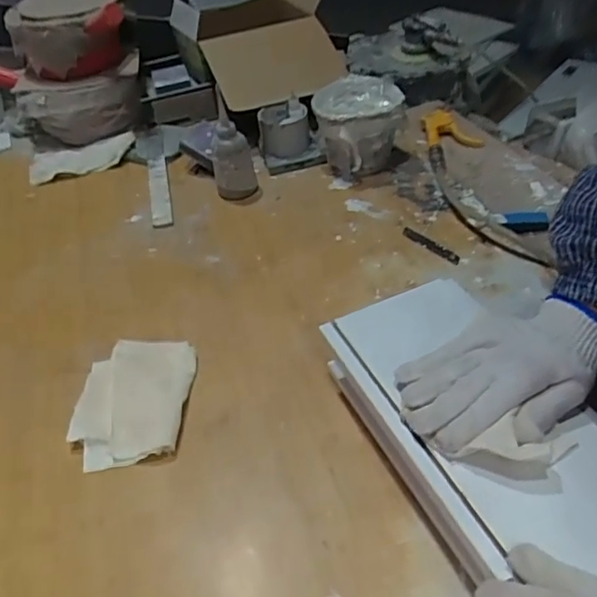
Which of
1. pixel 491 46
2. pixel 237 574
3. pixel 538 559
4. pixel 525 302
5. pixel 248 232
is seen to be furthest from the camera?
pixel 491 46

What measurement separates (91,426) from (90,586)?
0.157 m

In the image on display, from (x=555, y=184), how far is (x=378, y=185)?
0.253 metres

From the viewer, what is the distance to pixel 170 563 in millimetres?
486

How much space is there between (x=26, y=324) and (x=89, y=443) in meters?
0.227

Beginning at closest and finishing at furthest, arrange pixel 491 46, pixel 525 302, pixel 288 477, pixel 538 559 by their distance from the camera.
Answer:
pixel 538 559, pixel 288 477, pixel 525 302, pixel 491 46

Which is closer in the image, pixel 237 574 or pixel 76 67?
pixel 237 574

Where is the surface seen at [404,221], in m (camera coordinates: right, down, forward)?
(0.149, -0.108, 0.810)

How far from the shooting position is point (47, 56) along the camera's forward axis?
3.444ft

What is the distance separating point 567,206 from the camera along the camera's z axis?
50.6 cm

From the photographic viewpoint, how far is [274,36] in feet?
3.697

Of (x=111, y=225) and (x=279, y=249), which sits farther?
(x=111, y=225)

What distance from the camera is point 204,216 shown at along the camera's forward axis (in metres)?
0.880

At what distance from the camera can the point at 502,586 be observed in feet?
1.212

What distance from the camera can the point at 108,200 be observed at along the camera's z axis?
3.059 feet

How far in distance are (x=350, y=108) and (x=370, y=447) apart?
0.562 m

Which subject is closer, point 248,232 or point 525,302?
point 525,302

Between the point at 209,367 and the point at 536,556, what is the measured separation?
1.259 ft

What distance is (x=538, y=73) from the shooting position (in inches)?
97.29

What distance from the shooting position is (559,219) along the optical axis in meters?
0.512

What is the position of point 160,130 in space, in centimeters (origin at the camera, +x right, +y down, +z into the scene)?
(-26.0, -31.8, 108.3)

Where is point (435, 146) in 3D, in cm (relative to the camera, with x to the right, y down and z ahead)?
(21.5, -23.8, 90.1)

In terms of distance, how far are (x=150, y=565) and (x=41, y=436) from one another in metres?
0.205
